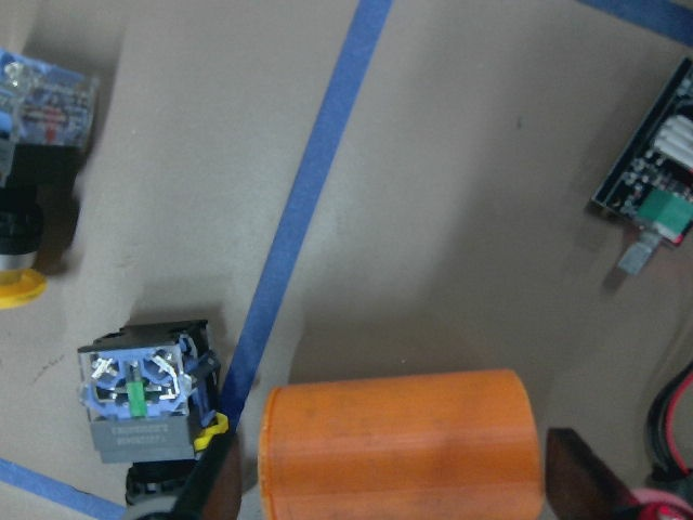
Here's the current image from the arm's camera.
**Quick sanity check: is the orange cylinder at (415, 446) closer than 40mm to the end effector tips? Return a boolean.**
True

